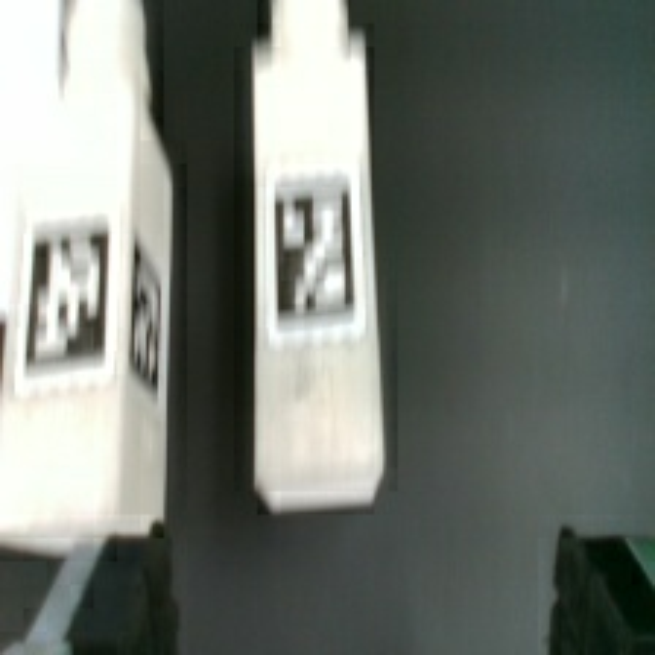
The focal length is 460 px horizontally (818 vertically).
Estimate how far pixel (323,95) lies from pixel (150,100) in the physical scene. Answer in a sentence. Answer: A string stretched from pixel (150,100) to pixel (323,95) would measure 7.0 centimetres.
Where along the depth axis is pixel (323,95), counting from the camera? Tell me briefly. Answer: Pixel (323,95) has a depth from the camera of 12.1 centimetres.
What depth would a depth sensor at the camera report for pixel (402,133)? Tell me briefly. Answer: The distance between the lens and pixel (402,133) is 15.5 centimetres.
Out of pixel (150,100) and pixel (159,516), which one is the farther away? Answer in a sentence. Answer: When pixel (150,100) and pixel (159,516) are compared by camera distance, the farther is pixel (150,100).
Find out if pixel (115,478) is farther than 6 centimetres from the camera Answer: yes
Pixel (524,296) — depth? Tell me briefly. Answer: Pixel (524,296) is at a depth of 14.6 centimetres.
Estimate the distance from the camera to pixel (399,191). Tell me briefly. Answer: In camera coordinates, pixel (399,191) has a depth of 15.2 centimetres.
